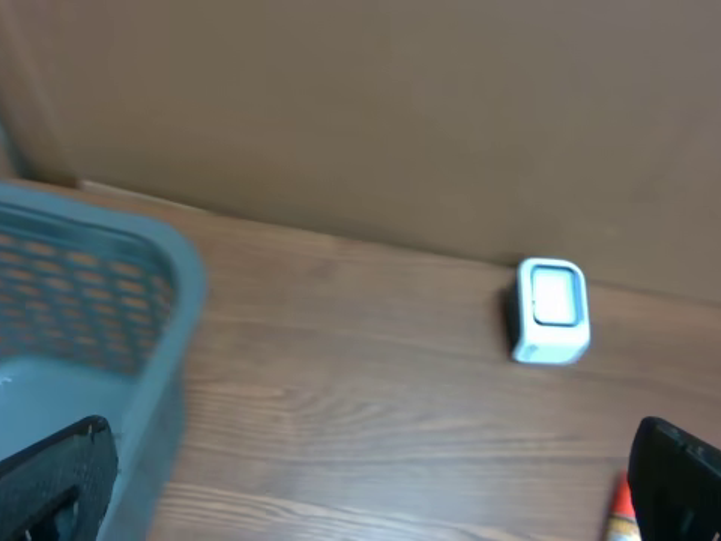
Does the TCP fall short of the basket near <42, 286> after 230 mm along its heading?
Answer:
Yep
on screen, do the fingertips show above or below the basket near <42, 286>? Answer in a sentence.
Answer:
The fingertips appear below the basket near <42, 286> in the photo.
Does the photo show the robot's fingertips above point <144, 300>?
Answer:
Nope.
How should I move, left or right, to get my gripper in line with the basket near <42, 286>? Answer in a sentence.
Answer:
The lateral correction needed for the basket near <42, 286> is to the left.
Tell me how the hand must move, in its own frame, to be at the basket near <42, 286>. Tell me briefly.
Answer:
It's 281 mm left, 126 mm down and 304 mm forward.
